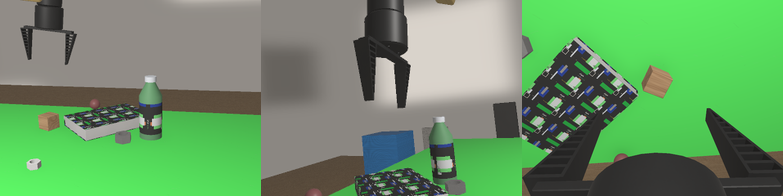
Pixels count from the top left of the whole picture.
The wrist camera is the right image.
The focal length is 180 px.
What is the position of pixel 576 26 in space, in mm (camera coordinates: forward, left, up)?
(312, 130, 123)

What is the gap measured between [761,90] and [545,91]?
1.474ft

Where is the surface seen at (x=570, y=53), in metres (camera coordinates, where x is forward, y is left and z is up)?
(0.299, 0.135, 0.072)

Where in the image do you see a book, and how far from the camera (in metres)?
(572, 96), 0.331 metres

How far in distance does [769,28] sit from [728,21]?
8.9 cm

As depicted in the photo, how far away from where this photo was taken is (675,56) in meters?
0.358

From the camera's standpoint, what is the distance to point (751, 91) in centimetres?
41.8

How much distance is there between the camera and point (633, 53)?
13.57 inches

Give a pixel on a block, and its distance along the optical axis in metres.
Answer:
(656,81), 0.331 metres

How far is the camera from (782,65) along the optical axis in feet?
1.311

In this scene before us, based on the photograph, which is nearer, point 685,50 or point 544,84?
point 544,84

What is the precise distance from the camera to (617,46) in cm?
33.5

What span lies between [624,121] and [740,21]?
1.009 feet

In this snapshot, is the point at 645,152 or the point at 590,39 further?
the point at 645,152

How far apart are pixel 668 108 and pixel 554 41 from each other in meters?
0.255

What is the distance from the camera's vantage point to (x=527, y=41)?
1.003ft

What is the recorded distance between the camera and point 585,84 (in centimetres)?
32.5

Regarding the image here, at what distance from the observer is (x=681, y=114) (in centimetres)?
42.0

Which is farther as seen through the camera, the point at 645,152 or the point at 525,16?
the point at 645,152
